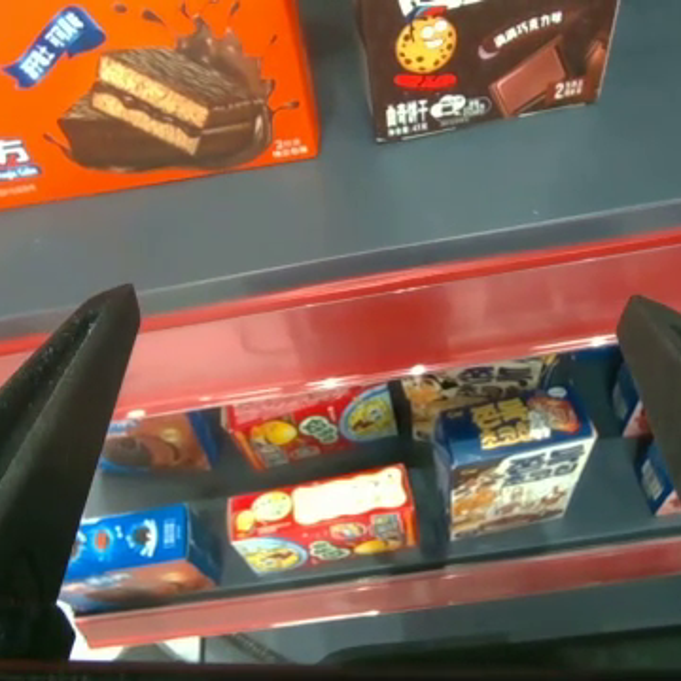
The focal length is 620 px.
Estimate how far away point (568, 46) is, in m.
0.223
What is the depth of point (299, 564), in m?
0.536
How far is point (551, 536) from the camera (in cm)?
54.5
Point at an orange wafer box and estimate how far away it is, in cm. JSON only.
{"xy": [84, 95], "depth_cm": 21.9}
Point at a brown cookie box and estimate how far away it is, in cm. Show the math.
Location: (490, 65)
Edge pixels: (367, 70), (604, 70)
Apparent size = 604 - 367 = 237 px
Actual size ≈ 9.2 cm
Depth = focal length * actual size / apparent size = 620 * 9.2 / 237 = 24.1 cm
